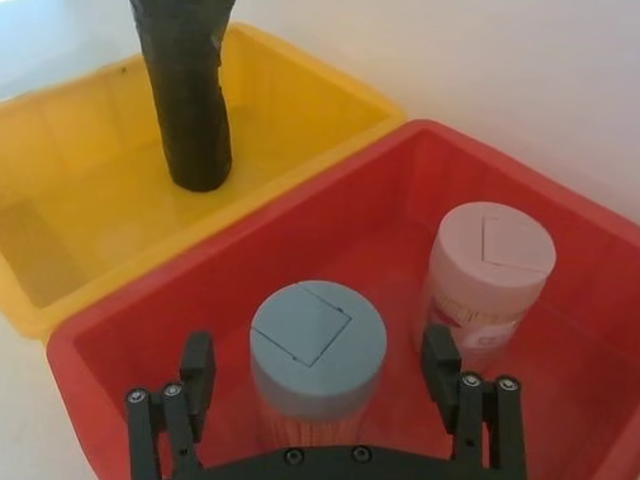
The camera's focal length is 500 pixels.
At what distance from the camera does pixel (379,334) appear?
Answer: Close to 18.4 centimeters.
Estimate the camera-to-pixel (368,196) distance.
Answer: Maybe 30.5 centimeters.
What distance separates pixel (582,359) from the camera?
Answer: 28.3 centimeters.
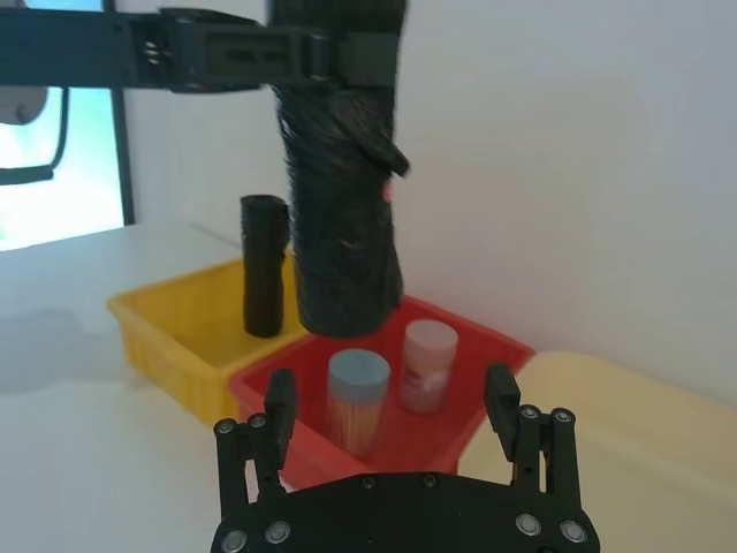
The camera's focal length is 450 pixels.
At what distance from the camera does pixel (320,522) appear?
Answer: Close to 10.4 centimeters.
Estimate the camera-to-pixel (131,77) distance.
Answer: Maybe 16.9 centimeters.
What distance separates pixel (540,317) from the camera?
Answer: 52.3 centimeters.
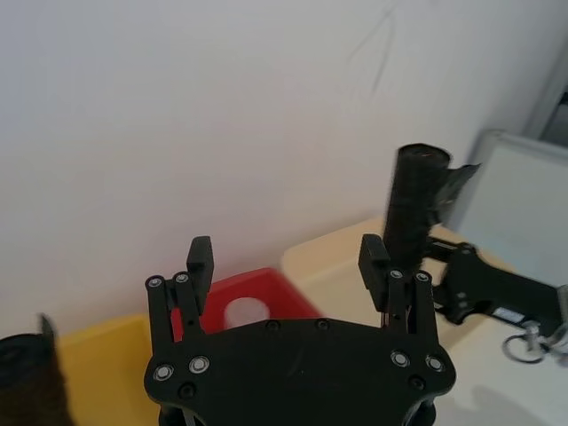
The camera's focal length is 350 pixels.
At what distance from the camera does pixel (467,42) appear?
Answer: Close to 66.6 centimeters.
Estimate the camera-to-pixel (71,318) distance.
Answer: Maybe 41.8 centimeters.
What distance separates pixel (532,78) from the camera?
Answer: 93.1 centimeters.
